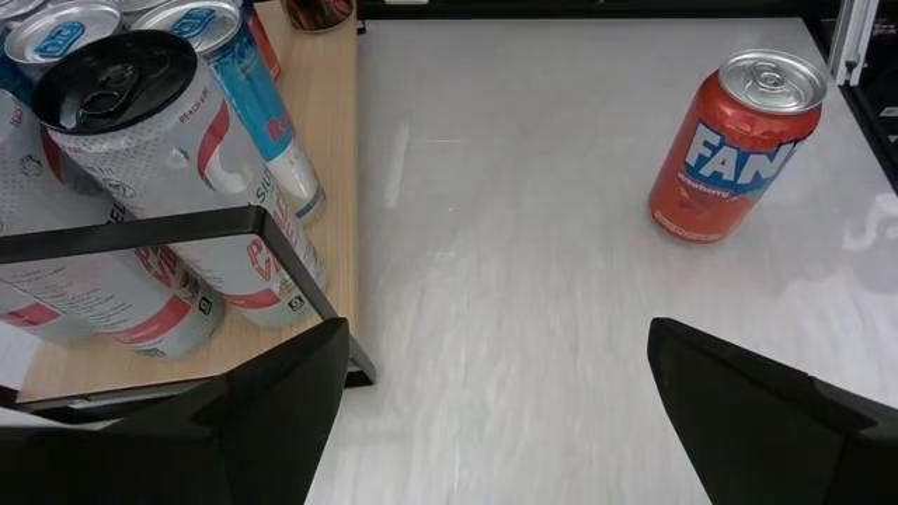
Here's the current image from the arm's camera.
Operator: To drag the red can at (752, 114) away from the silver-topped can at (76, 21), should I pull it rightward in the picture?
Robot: yes
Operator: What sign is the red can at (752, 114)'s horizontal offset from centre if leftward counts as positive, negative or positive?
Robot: negative
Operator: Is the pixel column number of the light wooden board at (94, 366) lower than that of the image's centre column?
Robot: yes
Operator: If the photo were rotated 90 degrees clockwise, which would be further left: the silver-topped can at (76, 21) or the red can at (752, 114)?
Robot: the red can
